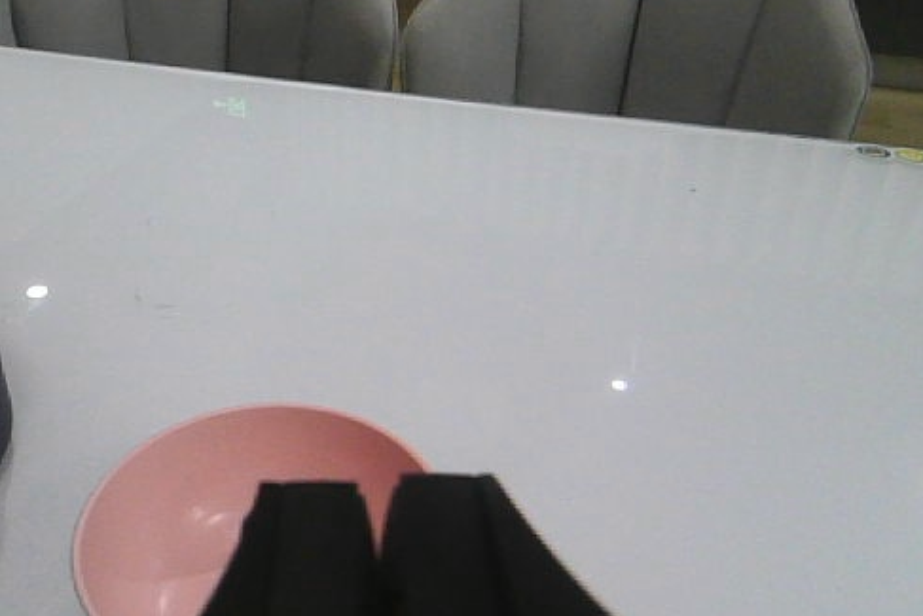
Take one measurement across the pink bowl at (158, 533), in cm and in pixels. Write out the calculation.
Real span ~ 12.9 cm
Edges: (82, 600), (368, 425)
Span in pixels = sqrt((368 - 82)**2 + (600 - 425)**2) = 335 px
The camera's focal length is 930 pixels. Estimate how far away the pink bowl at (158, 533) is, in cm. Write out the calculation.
Distance from the camera = focal length * real span / span in pixels = 930 * 12.9 / 335 = 35.8 cm
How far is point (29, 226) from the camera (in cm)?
64.4
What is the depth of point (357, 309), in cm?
55.6
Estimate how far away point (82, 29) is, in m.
1.109
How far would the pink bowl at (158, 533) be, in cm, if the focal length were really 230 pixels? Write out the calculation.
Distance from the camera = focal length * real span / span in pixels = 230 * 12.9 / 335 = 8.9 cm
